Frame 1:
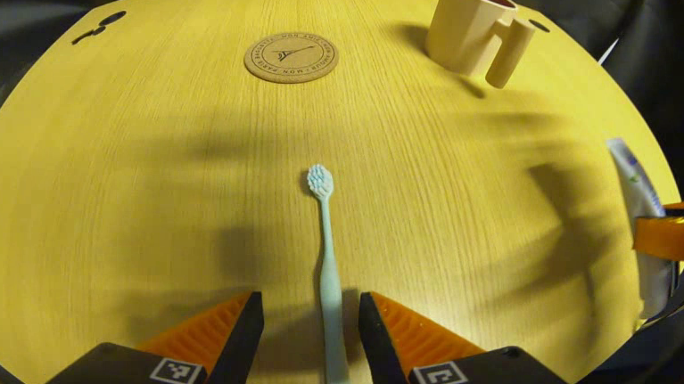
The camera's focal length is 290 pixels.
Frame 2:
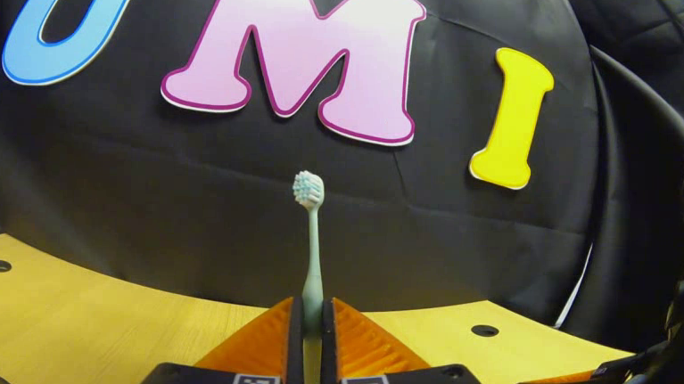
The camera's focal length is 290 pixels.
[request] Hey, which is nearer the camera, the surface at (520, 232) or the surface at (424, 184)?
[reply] The surface at (424, 184).
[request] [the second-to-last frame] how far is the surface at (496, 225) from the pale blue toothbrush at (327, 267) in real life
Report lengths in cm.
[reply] 11.9 centimetres.
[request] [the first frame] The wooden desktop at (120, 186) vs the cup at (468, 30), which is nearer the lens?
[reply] The wooden desktop.
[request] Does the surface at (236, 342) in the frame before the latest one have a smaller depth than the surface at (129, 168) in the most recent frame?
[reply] Yes.
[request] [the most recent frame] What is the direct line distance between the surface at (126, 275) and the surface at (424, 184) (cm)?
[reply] 51.6 centimetres.
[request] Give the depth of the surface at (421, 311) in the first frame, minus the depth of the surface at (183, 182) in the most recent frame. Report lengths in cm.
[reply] -18.8 centimetres.
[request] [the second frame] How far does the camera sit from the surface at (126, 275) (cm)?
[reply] 35.8 centimetres.
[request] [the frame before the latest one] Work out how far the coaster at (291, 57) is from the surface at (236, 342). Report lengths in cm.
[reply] 26.0 centimetres.
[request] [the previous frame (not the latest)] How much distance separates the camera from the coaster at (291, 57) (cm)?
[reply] 24.1 centimetres.
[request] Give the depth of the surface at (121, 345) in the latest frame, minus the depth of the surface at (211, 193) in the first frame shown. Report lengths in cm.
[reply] 4.6 centimetres.
